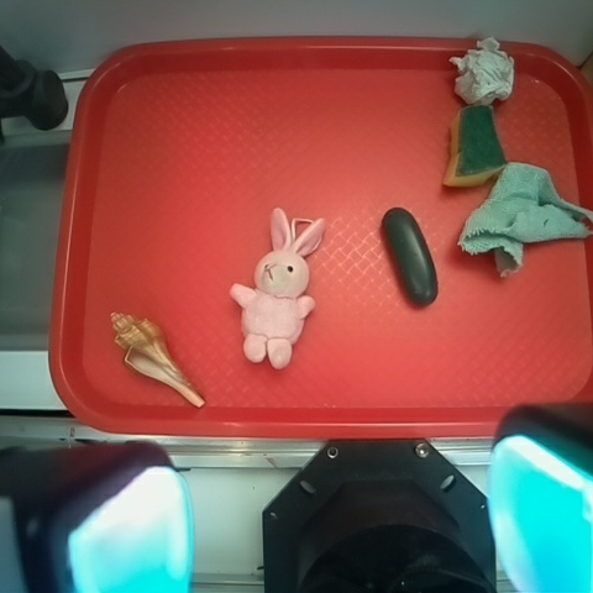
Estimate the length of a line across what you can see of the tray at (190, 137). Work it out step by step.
Actual size ≈ 29.8 cm
Opposite edges: (338, 38), (338, 437)
Size in pixels = 437 - 38 = 399 px
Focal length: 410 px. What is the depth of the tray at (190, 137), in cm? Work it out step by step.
Distance = focal length × actual size / size in pixels = 410 × 29.8 / 399 = 30.6 cm
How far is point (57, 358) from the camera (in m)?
0.27
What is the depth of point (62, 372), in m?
0.27
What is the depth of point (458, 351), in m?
0.29
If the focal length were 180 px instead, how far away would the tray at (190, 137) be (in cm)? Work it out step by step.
Distance = focal length × actual size / size in pixels = 180 × 29.8 / 399 = 13.4 cm
